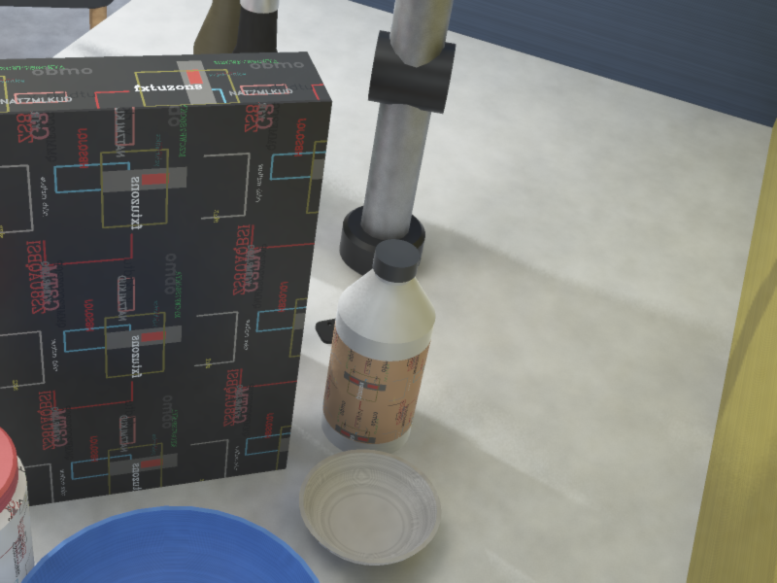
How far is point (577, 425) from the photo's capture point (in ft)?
2.887

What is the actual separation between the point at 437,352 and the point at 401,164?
0.511ft

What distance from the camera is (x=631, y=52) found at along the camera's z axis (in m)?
1.300

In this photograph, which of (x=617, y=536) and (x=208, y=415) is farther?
(x=617, y=536)

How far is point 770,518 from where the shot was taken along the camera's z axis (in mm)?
578

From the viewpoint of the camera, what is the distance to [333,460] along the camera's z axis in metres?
0.785

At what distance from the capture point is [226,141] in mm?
607

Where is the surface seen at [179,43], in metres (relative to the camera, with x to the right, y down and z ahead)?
(-0.232, -0.275, 1.248)

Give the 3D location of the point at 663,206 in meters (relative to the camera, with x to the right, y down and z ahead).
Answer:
(0.277, -0.086, 1.135)

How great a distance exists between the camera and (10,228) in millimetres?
602

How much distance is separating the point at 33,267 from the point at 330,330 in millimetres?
334

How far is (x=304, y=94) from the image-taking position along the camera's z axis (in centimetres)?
61.1

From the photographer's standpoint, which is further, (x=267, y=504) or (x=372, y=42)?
(x=372, y=42)

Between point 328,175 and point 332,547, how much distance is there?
46.0 cm

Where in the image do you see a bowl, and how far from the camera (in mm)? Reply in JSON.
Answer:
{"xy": [369, 506], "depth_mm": 784}

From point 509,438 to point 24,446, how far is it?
1.161 feet

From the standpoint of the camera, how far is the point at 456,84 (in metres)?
1.267

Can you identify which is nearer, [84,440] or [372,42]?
[84,440]
